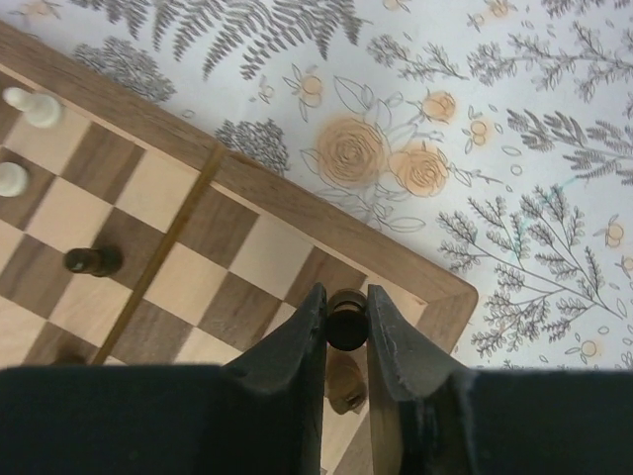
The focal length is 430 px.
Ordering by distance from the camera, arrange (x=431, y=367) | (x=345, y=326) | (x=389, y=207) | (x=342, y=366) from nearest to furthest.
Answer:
1. (x=431, y=367)
2. (x=345, y=326)
3. (x=342, y=366)
4. (x=389, y=207)

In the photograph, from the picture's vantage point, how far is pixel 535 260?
0.768 ft

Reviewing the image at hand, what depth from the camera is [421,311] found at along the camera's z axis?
0.208 metres

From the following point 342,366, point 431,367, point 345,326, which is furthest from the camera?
point 342,366

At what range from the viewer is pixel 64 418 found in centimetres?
3.2

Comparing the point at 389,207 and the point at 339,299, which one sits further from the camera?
the point at 389,207

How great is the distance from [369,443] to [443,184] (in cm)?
14.2

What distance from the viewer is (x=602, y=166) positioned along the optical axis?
9.32 inches

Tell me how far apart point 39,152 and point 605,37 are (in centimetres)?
31.5

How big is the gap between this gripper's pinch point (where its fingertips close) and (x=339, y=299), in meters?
0.004

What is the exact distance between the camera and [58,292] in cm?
20.9

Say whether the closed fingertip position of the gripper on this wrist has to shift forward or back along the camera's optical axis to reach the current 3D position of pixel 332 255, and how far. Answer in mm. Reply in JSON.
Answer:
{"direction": "forward", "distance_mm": 61}

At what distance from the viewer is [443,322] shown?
0.208 metres

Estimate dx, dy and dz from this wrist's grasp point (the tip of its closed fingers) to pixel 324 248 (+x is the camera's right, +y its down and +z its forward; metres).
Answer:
(-0.007, -0.014, 0.061)

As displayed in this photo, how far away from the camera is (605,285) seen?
0.765ft

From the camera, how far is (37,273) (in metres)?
0.210

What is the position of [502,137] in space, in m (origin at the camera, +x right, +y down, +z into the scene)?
(0.107, -0.058, 0.238)

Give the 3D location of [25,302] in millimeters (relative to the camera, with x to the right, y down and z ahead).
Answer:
(-135, 30, 209)

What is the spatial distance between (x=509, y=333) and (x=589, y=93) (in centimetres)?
14.9

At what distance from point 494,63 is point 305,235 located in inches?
5.91

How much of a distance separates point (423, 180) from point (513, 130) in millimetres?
61

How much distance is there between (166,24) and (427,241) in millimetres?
188

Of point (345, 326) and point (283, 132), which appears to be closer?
point (345, 326)

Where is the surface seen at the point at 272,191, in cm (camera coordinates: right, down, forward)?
(-2.1, -2.2, 21.0)

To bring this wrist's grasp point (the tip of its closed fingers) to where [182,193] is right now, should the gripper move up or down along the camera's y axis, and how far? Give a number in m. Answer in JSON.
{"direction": "up", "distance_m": 0.041}

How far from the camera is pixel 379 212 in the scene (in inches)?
9.30

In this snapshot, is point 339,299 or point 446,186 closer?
point 339,299
